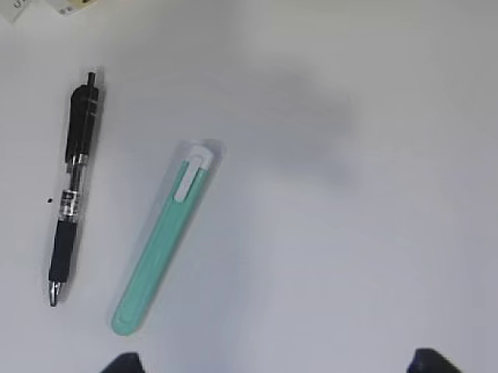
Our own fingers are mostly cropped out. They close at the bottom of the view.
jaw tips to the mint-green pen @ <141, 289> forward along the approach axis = 21.3 centimeters
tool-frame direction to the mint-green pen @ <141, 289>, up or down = down
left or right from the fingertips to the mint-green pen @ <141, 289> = left
